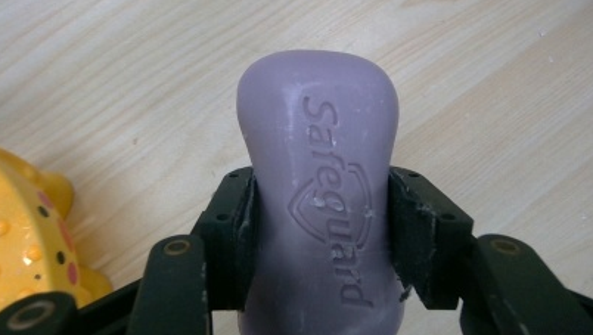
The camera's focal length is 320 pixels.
The range from the camera to the yellow spotted toy @ (x=15, y=235) is 5.0in.
The spot at pixel (x=213, y=40) lies at roughly 7.8in from the camera.
Along the camera's viewing axis, the spot at pixel (x=490, y=145) is 8.1in out.
Between the spot at pixel (x=514, y=87) and the spot at pixel (x=306, y=114), the more distant from the lens is the spot at pixel (x=514, y=87).
Of the spot at pixel (x=319, y=95) and the spot at pixel (x=475, y=45), the lower depth value goes to the spot at pixel (x=319, y=95).
The z-distance from the camera to the spot at pixel (x=140, y=114) is 7.4in.
